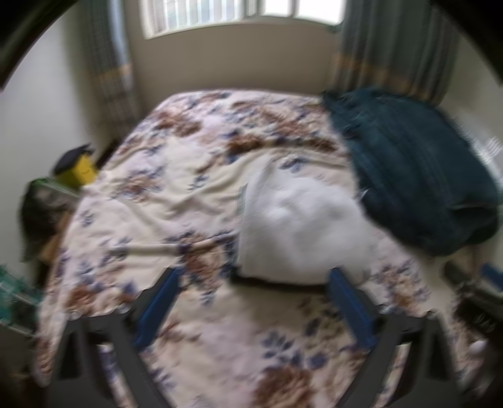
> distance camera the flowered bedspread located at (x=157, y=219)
47.2 cm
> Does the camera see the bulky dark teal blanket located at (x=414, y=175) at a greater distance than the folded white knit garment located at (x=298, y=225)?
Yes
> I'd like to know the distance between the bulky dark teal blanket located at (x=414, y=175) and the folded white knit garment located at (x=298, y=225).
44.4 cm
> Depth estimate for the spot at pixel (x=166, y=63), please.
99.7 cm
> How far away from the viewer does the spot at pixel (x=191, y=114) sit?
79.7 cm
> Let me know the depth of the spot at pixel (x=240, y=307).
36.1 cm
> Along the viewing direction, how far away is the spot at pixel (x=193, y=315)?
34.3 cm
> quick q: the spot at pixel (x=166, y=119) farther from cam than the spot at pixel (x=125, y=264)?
Yes
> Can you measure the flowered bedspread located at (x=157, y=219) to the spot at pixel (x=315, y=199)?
39.8 cm
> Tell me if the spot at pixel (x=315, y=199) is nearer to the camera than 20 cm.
No
